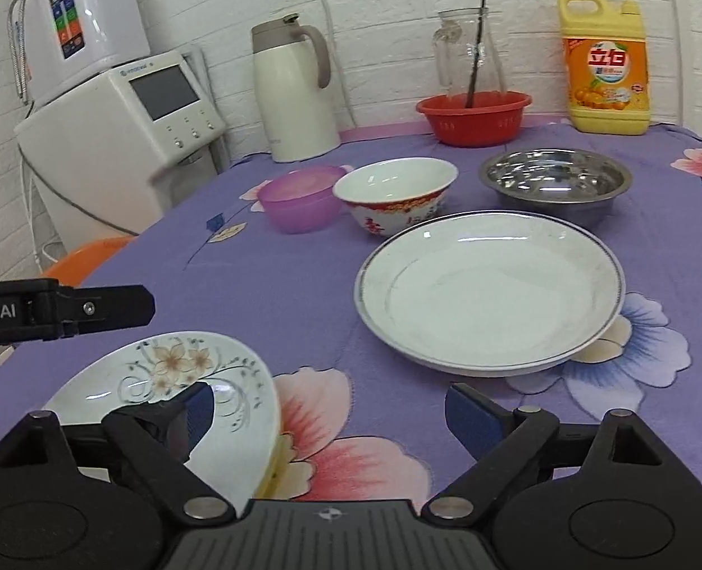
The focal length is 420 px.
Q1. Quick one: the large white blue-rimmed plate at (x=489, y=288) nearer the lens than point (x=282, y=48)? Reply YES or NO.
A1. YES

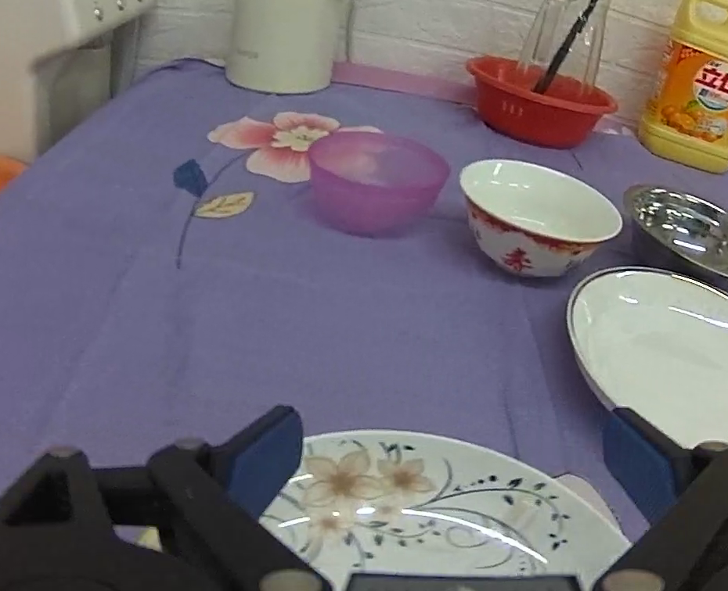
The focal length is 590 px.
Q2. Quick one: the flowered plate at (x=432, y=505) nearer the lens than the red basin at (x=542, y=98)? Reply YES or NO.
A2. YES

